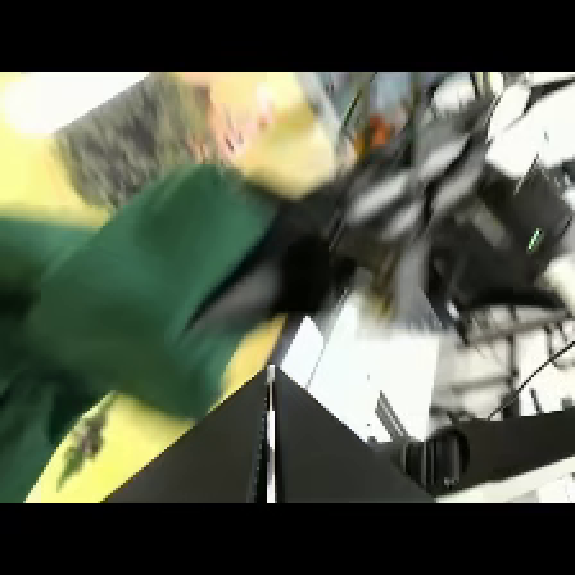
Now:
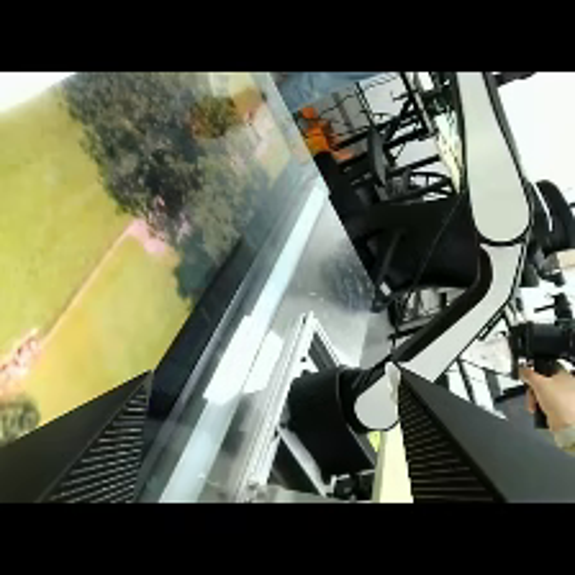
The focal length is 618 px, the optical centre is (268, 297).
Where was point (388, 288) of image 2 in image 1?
[456, 311]
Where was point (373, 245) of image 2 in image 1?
[441, 264]
